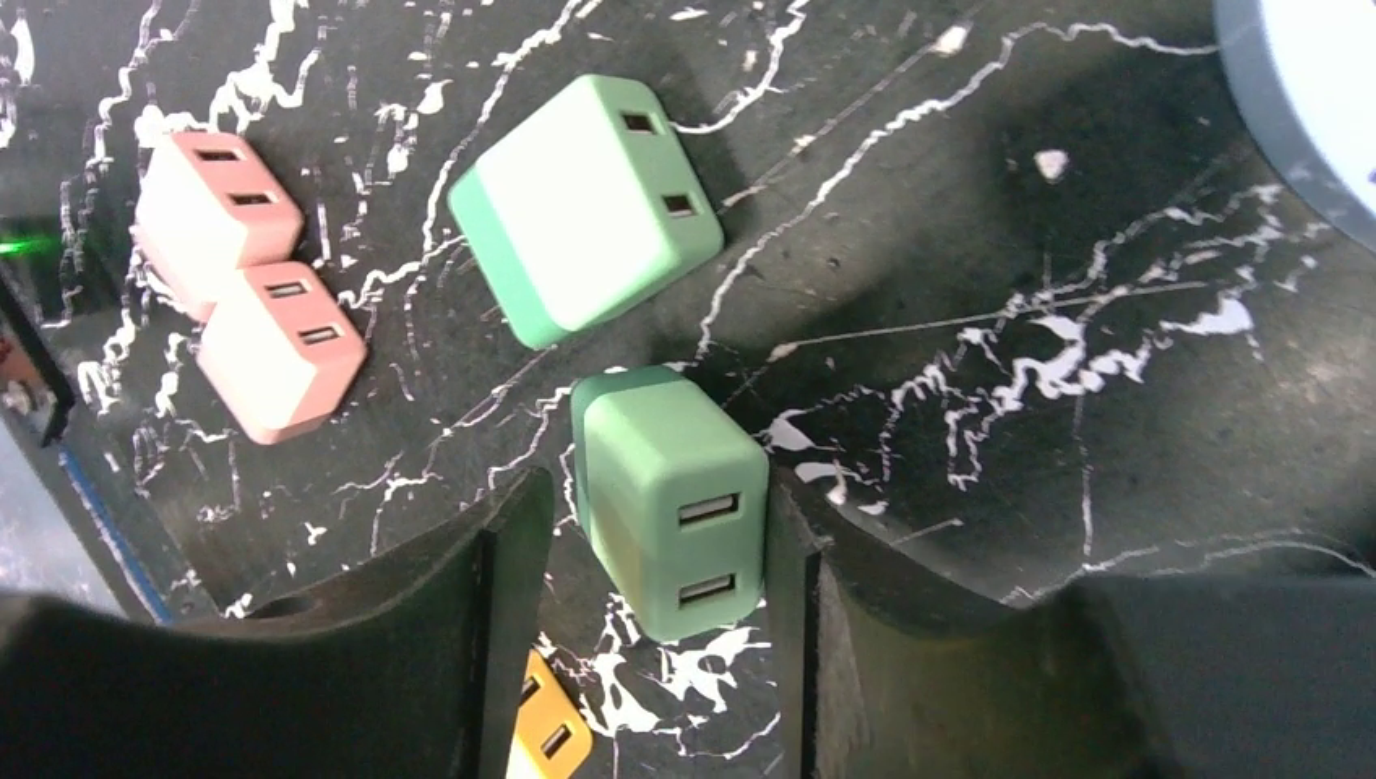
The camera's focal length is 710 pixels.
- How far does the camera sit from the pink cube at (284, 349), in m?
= 0.206
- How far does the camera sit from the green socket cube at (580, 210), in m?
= 0.136
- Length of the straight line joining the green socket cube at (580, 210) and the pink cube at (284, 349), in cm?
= 12.3
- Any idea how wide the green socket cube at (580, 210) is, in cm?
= 4.9
